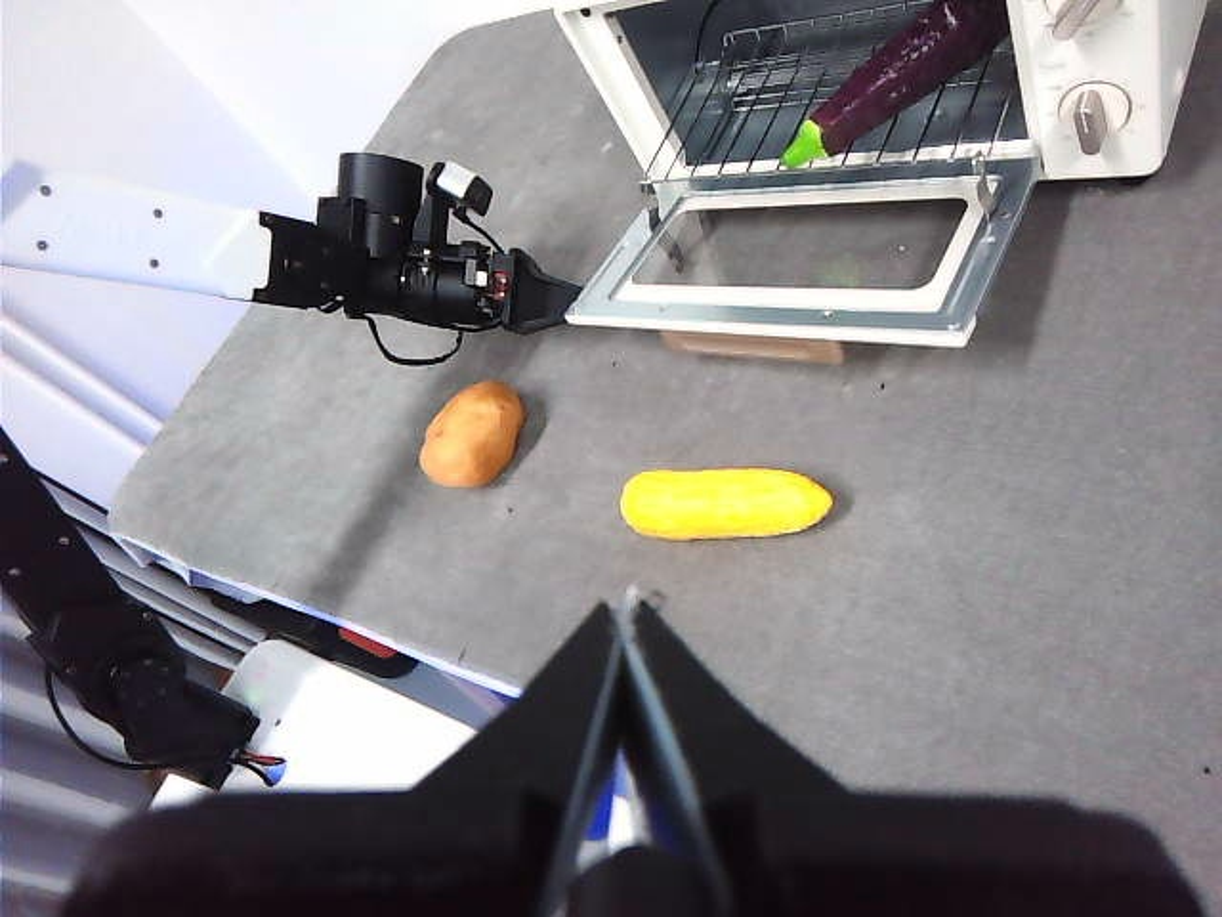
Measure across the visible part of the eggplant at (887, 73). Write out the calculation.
True span ≈ 3.6 cm
Edge pixels: (875, 56), (910, 103)
Span in the image = √((910 − 875)² + (103 − 56)²) = 59 px
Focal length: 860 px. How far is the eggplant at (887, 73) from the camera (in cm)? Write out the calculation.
Depth = focal length × true span ÷ span in the image = 860 × 3.6 ÷ 59 = 52.5 cm
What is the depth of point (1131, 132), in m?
0.488
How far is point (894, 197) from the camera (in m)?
0.569
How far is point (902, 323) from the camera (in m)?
0.476
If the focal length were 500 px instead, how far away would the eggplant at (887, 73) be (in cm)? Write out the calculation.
Depth = focal length × true span ÷ span in the image = 500 × 3.6 ÷ 59 = 30.5 cm
